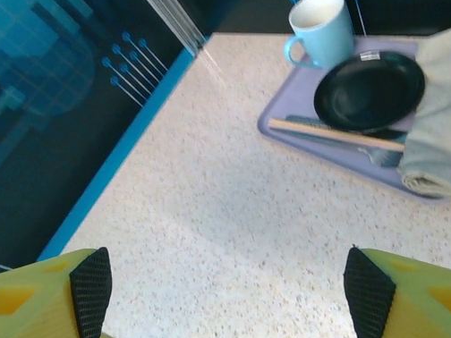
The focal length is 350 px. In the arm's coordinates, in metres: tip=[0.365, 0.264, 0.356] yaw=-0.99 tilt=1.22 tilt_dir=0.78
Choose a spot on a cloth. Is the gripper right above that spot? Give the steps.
Cloth: at (447, 163)
Where the gripper would land: below the image
Offset right in the image ~ 0.105 m
Offset up in the image ~ 0.181 m
Image right, in the arm's axes = (cos(yaw), sin(yaw)) = (cos(-0.99), sin(-0.99)) = (0.549, -0.836)
Image up, in the arm's axes = (-sin(yaw), cos(yaw)) = (0.836, 0.549)
Move = offset right * image right + offset up * image up = 0.105 * (0.549, -0.836) + 0.181 * (0.836, 0.549) = (0.209, 0.012) m
New position = tip + move = (0.365, 0.264) + (0.209, 0.012) = (0.574, 0.276) m
Distance to move = sqrt(0.209**2 + 0.012**2) = 0.209 m
Lined up (within 0.02 m)? 0.209 >= 0.02, so no
